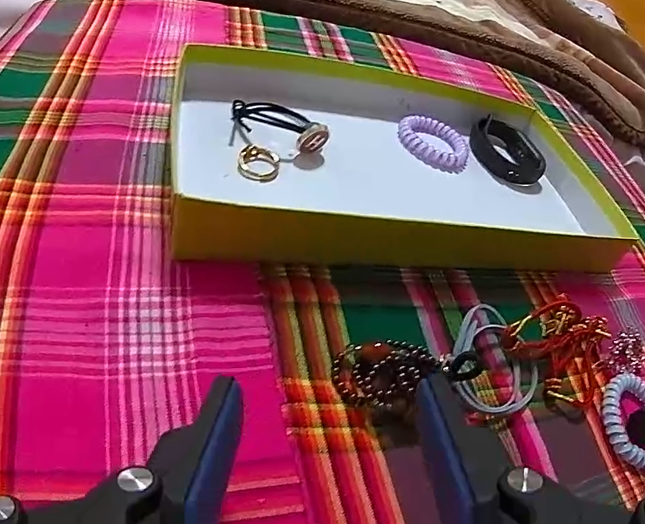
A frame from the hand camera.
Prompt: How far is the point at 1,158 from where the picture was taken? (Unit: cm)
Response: Roughly 20.0 cm from the viewpoint.

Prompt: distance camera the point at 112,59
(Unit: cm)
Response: It's roughly 29.1 cm from the lens.

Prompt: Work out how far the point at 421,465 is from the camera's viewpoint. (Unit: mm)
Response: Roughly 163 mm from the viewpoint.

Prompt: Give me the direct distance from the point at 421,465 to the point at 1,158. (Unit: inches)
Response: I get 9.4 in.

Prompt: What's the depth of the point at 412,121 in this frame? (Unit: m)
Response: Depth: 0.319 m.

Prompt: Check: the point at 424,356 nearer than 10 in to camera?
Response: Yes

